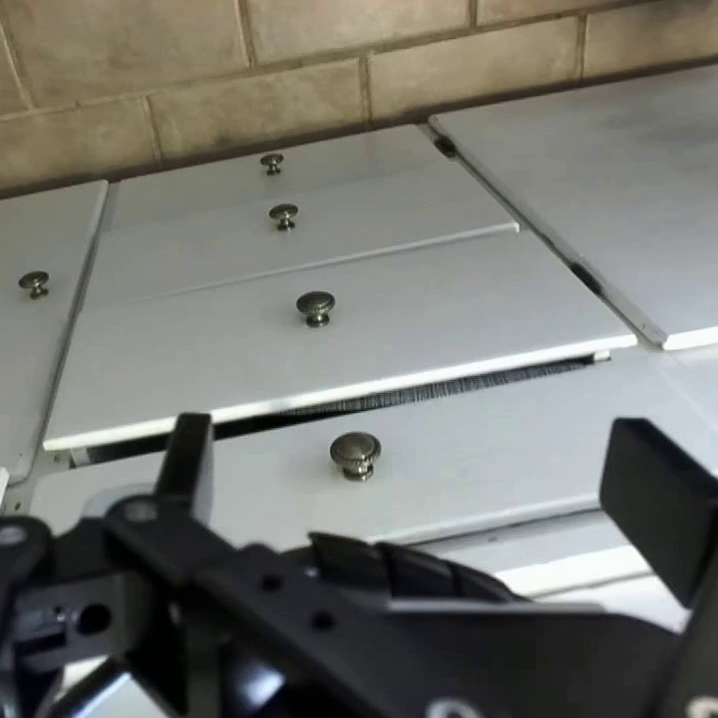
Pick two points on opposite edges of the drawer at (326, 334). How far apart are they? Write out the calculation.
Real size ≈ 40.2 cm
Edge pixels: (60, 382), (585, 288)
Apparent size = √((585 − 60)² + (382 − 288)²) = 533 px
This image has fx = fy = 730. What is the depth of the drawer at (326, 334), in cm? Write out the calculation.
Depth = focal length × real size / apparent size = 730 × 40.2 / 533 = 55.1 cm
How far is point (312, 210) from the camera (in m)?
0.768
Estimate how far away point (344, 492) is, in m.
0.416
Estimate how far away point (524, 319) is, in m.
0.526
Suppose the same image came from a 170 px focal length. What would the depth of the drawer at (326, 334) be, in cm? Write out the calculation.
Depth = focal length × real size / apparent size = 170 × 40.2 / 533 = 12.8 cm
